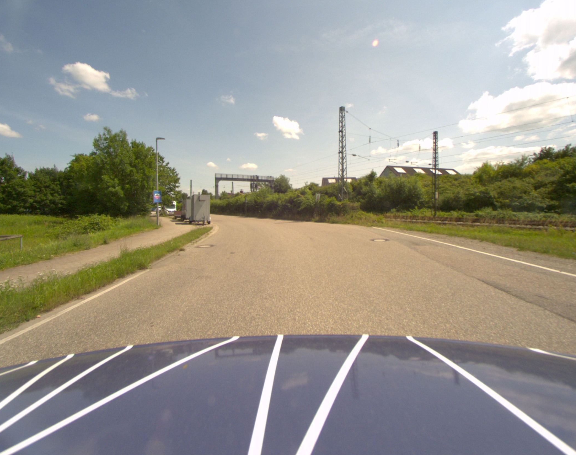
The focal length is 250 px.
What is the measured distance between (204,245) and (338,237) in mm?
6349

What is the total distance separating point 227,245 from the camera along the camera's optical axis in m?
11.3

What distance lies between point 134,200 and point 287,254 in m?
27.1

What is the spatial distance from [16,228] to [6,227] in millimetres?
1284

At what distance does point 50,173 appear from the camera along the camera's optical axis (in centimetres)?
4290

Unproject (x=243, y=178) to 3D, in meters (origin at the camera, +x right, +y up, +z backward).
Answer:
(-11.57, 12.73, -63.44)

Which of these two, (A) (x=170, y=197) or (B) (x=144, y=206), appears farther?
(A) (x=170, y=197)

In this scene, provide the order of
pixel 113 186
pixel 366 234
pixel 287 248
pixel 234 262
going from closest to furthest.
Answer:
pixel 234 262 → pixel 287 248 → pixel 366 234 → pixel 113 186

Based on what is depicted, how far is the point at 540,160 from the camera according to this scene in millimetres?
32369

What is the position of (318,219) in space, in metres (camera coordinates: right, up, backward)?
(2.65, 0.78, -22.42)

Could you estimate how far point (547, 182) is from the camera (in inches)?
1115

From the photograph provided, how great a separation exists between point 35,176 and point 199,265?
175ft

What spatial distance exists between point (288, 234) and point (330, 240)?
3404mm

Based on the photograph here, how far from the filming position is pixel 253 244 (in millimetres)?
11264

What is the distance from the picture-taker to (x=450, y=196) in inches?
1366

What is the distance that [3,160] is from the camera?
116ft

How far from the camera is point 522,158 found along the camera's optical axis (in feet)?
108

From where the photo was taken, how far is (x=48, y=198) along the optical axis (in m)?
40.6

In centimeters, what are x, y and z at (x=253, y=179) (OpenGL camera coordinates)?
(-925, 1258, -6479)

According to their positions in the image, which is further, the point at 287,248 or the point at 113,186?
the point at 113,186

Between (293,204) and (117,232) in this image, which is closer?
(117,232)

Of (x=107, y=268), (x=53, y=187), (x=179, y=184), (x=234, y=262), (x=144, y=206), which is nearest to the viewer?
(x=107, y=268)

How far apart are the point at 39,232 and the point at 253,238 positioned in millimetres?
20558
